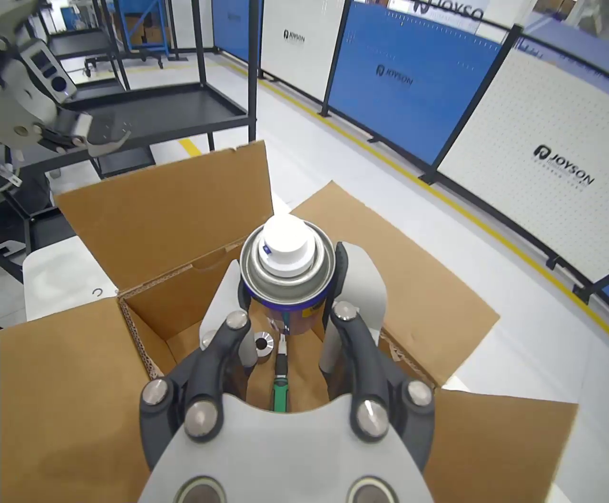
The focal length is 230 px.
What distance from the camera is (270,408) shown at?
1.095ft

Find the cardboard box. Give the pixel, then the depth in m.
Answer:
(166,208), 0.249 m

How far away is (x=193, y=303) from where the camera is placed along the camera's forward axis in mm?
349

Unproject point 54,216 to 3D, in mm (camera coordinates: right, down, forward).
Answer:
(-814, -104, 717)

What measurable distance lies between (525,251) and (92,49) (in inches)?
114.46

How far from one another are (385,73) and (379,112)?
1.108 ft

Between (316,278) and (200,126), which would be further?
(200,126)

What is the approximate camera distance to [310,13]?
226.9 cm

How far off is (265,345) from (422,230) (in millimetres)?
1590

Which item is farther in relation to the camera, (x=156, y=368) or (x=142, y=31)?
(x=142, y=31)

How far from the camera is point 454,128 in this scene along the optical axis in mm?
1805

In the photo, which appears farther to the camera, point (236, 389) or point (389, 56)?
point (389, 56)

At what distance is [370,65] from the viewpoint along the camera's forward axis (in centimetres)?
210.0

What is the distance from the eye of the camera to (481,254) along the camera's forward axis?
60.79 inches

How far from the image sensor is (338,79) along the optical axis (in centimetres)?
241.0

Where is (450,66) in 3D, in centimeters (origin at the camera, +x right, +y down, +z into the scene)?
(117.4, -139.8, 164.6)

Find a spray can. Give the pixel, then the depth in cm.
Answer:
(284,256), 8.7 cm

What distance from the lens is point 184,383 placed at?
0.07 m

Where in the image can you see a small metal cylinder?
(262, 344)

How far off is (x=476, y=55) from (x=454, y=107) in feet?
1.19
